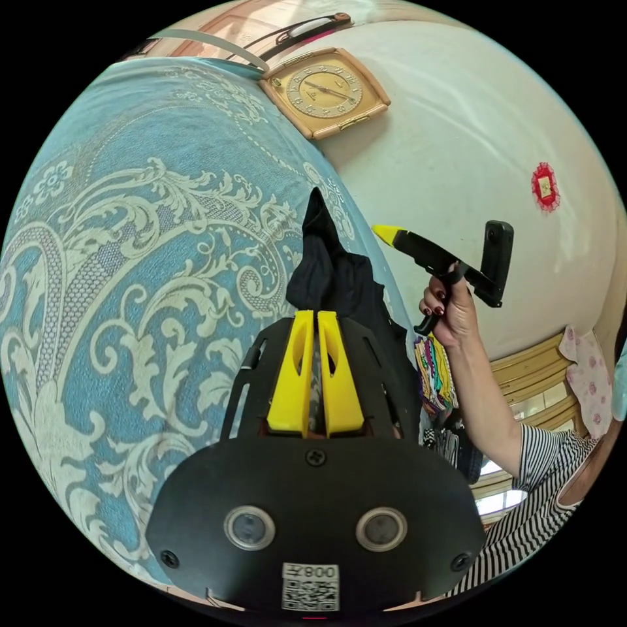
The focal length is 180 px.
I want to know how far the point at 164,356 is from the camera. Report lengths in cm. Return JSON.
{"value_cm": 8.9}

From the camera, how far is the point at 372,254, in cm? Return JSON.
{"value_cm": 71.2}

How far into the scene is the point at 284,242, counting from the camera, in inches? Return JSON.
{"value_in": 9.3}

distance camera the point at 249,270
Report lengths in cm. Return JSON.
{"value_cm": 17.2}

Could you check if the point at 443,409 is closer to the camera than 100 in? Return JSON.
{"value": true}

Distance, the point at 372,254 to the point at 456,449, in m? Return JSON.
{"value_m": 1.485}

